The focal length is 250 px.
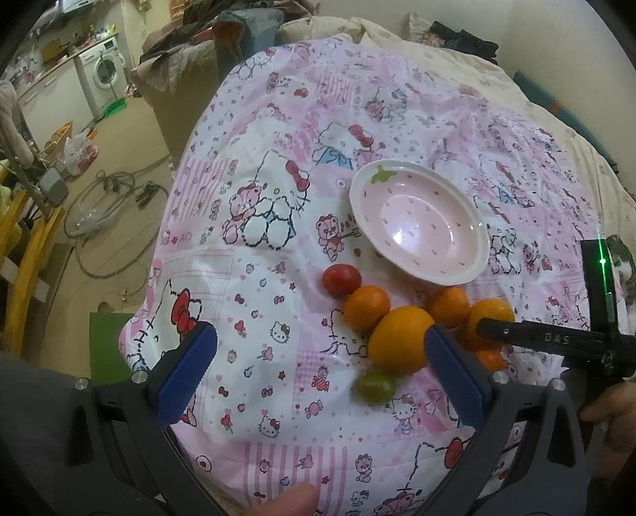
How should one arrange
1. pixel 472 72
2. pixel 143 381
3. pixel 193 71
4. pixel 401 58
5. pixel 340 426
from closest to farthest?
pixel 143 381
pixel 340 426
pixel 193 71
pixel 401 58
pixel 472 72

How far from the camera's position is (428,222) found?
304mm

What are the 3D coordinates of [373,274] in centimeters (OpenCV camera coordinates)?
(5.6, 2.0, 25.0)

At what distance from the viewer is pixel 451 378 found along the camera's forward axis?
7.5 cm

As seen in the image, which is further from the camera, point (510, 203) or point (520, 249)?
point (510, 203)

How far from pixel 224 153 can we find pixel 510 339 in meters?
0.41

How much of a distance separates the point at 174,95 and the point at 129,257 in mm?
617

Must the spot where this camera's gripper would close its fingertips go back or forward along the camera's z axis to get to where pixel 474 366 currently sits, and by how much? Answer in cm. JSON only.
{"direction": "back", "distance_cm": 6.3}

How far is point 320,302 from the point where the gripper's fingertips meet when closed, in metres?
0.10

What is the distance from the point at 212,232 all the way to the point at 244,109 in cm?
25.0

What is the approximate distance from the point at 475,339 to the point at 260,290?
21.6cm

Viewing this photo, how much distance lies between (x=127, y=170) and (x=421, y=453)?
1.54 metres

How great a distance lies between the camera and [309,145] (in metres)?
0.33

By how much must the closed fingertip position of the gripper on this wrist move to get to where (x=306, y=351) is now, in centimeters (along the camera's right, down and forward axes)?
(-1.1, 4.6, 6.3)

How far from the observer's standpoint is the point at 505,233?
0.29 metres

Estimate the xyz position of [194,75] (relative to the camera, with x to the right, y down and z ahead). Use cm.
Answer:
(-35.8, -51.3, 49.0)

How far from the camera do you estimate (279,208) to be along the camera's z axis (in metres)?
0.25

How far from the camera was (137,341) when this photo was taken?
7.72 inches

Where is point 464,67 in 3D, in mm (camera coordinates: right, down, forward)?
(725, -942, 792)

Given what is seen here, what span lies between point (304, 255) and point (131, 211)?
1.04 m

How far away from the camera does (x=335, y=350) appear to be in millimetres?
201

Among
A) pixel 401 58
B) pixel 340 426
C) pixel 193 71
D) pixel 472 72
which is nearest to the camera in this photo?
pixel 340 426

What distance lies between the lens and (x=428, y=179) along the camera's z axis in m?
0.33

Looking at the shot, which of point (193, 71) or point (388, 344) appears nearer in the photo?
point (388, 344)

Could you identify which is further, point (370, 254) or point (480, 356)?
point (370, 254)

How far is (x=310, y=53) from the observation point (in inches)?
16.95

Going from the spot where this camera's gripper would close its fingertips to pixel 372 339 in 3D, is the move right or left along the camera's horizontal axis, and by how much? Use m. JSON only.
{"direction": "right", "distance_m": 0.045}
